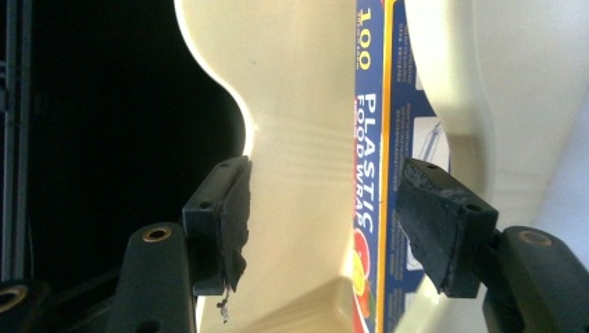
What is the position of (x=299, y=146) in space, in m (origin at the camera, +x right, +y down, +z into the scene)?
(0.004, -0.016, 0.240)

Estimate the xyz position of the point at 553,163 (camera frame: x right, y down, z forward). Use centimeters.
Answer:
(16.7, -0.2, 19.2)

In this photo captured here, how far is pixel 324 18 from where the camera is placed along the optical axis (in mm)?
220

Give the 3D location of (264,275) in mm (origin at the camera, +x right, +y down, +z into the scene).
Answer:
(-26, 95, 262)

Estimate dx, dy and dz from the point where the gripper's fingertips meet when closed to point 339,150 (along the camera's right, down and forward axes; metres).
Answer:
(0.030, -0.020, 0.146)

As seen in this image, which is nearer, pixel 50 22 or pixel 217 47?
pixel 217 47

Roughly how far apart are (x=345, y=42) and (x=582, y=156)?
0.555 feet

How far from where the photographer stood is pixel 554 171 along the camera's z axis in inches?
7.57

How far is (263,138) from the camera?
0.224 meters

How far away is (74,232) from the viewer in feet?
2.537

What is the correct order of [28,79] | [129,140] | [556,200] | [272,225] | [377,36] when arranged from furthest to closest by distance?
[129,140]
[28,79]
[272,225]
[556,200]
[377,36]

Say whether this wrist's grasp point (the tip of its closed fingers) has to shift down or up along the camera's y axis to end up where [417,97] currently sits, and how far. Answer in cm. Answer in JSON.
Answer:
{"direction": "up", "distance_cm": 4.2}

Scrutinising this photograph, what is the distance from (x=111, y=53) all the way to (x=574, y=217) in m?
0.877

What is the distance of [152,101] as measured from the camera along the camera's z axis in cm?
78.8

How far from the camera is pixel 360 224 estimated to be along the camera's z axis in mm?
187

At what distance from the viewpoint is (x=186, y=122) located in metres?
0.786

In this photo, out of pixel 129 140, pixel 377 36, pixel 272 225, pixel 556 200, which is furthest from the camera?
pixel 129 140

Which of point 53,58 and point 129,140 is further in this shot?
point 129,140

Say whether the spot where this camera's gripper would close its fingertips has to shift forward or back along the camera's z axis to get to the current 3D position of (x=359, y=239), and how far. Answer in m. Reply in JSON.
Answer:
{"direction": "forward", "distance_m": 0.075}

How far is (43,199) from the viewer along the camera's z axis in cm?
71.7

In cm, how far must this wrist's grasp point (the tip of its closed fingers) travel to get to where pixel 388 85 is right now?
7.7

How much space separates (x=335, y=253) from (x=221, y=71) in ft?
0.649

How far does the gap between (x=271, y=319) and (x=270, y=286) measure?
37mm

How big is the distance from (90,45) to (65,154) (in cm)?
26.8

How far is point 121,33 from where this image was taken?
731 mm

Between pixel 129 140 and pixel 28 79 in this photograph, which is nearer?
pixel 28 79

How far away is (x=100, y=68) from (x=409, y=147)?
2.637ft
